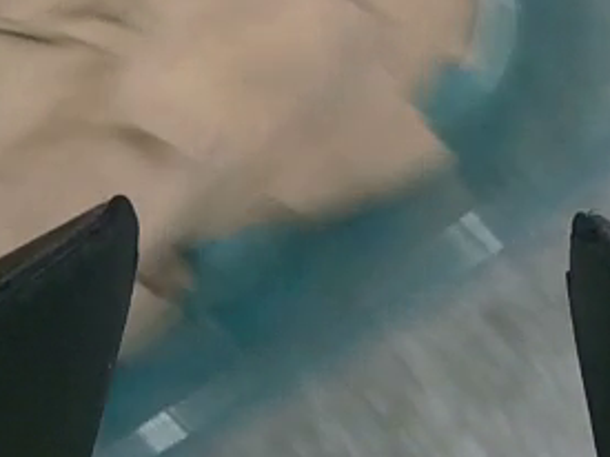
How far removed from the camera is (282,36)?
10.63 inches

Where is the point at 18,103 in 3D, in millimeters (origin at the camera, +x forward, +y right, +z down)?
(286, -92, -41)

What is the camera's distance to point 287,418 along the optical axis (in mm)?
345

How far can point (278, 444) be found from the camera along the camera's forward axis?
347 mm

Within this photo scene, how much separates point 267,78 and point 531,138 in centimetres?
11.9

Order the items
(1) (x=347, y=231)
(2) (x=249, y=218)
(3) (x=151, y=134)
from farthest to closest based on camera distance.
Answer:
(1) (x=347, y=231) → (2) (x=249, y=218) → (3) (x=151, y=134)

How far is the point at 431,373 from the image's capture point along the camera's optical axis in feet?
1.137

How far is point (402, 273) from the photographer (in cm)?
33.9

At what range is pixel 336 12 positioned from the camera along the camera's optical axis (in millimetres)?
275

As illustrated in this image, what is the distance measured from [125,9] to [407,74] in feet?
0.312

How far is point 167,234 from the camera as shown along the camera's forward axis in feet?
0.971

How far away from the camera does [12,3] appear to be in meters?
0.281

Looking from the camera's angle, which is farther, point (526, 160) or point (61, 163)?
point (526, 160)

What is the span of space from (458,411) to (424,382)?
0.018 m

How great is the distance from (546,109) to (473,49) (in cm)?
3.9

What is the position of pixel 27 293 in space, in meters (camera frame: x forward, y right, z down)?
(0.111, -0.034, 0.008)

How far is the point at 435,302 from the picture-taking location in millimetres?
342

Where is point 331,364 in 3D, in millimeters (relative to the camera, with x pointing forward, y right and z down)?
(343, 11, 52)

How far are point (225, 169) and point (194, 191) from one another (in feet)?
0.040

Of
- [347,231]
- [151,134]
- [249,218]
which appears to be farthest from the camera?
[347,231]

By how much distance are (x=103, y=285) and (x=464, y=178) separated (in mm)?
219

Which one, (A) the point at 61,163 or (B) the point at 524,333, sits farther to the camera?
(B) the point at 524,333

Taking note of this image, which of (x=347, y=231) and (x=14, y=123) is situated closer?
(x=14, y=123)
